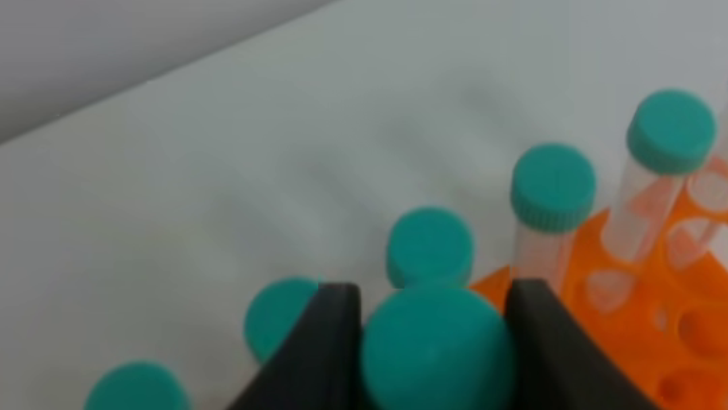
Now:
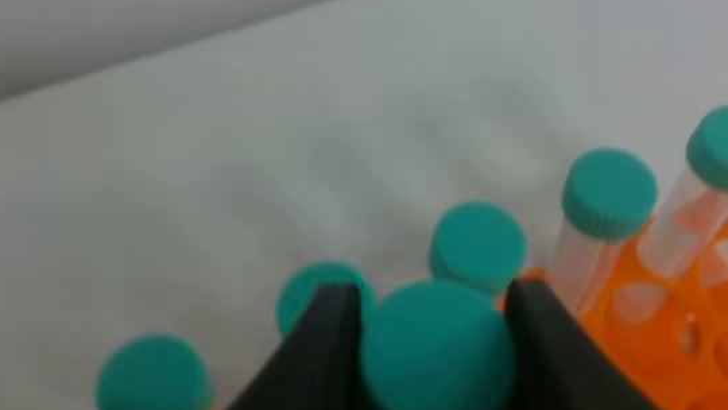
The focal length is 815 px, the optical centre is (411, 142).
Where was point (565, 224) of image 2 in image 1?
[517, 221]
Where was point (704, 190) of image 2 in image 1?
[652, 177]
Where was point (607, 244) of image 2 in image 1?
[560, 237]
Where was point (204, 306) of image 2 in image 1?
[200, 335]
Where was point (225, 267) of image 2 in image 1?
[218, 295]
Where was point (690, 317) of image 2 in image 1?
[658, 299]
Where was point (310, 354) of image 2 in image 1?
on the gripper
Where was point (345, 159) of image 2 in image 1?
[326, 180]
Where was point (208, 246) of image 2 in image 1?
[200, 276]
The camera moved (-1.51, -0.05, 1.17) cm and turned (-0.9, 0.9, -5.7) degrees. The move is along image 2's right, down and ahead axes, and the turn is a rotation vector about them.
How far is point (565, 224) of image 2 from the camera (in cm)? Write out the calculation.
In image 1: (517, 221)
Lens distortion: small
Corrected for the turn = (517, 221) rotated by (0.9, -0.9, 5.7) degrees = (496, 217)
Disparity in x = 496 - 565 = -69 px
Pixels from centre = 496 - 411 = 85 px
Depth = (focal length * move right - pixels from centre * move ahead) / disparity = (815 * (-1.51) - 85 * 1.17) / (-69) = (-1230.65 - 99.45) / (-69) = -1330.1 / (-69) = 19.3 cm
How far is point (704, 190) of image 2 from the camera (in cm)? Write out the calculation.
In image 1: (652, 177)
Lens distortion: small
Corrected for the turn = (652, 177) rotated by (0.9, -0.9, 5.7) degrees = (634, 187)
Disparity in x = 634 - 704 = -70 px
Pixels from centre = 634 - 411 = 223 px
Depth = (focal length * move right - pixels from centre * move ahead) / disparity = (815 * (-1.51) - 223 * 1.17) / (-70) = (-1230.65 - 260.91) / (-70) = -1491.56 / (-70) = 21.3 cm
